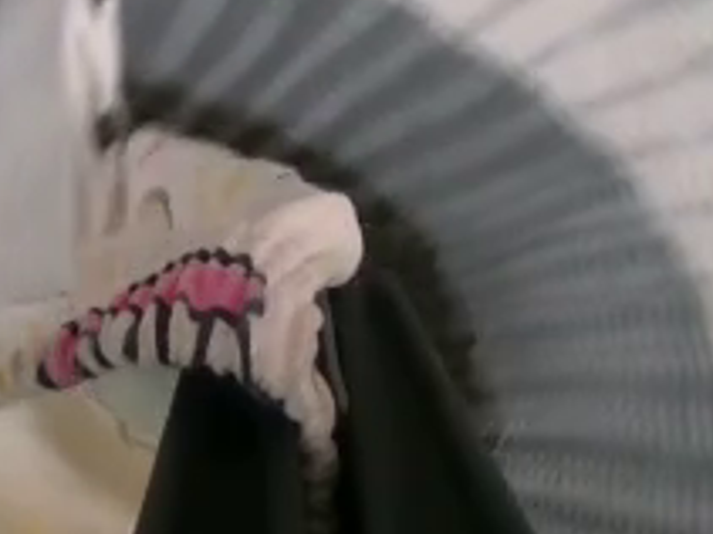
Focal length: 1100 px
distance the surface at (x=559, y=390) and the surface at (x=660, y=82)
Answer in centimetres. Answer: 21.3 centimeters
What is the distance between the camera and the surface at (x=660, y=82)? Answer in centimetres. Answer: 44.9 centimeters
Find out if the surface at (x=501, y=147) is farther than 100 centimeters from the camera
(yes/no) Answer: no
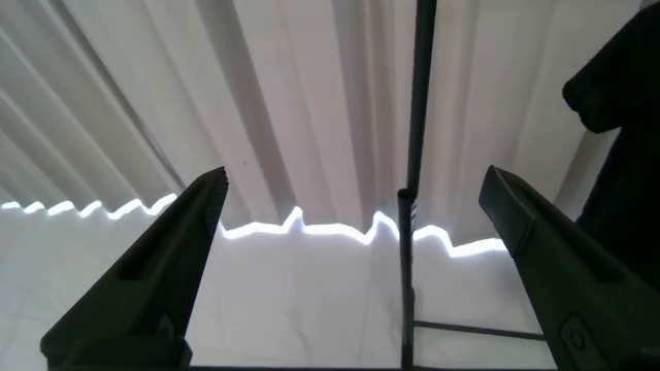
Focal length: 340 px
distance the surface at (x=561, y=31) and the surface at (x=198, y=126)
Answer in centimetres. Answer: 99.3 centimeters
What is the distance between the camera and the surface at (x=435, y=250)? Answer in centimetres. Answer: 123.5 centimeters
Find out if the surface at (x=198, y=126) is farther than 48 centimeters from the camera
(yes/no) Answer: yes
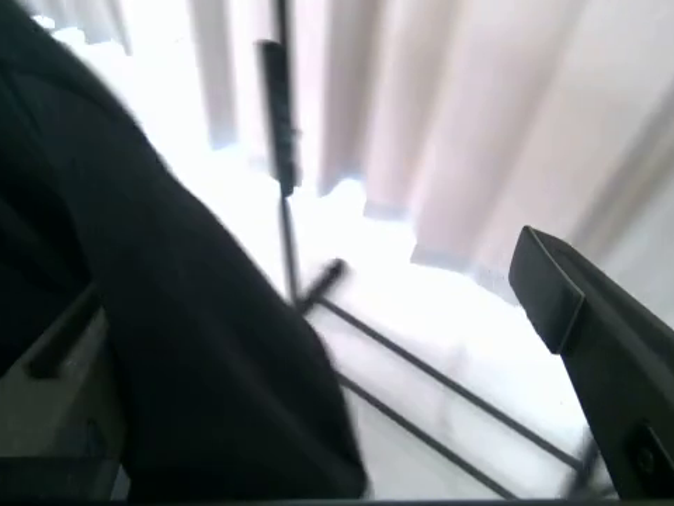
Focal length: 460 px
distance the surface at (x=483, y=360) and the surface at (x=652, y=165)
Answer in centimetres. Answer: 55.1 centimeters
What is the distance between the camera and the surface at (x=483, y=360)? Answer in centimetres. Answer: 110.4 centimeters
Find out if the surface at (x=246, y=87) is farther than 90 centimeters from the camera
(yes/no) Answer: yes
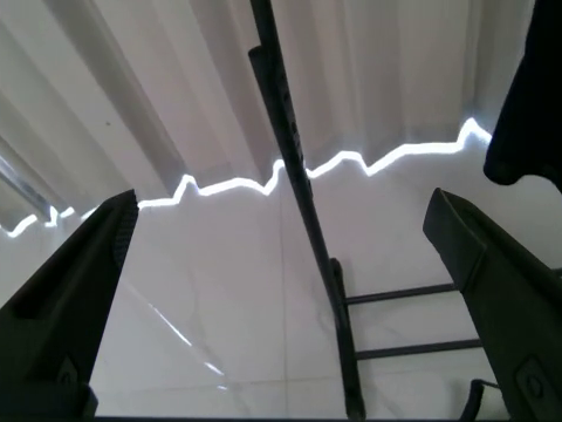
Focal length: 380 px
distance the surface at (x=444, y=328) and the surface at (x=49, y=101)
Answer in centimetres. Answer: 111.5 centimeters
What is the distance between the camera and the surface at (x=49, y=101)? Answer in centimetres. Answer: 93.2 centimeters
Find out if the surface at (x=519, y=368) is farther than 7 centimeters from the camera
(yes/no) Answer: yes
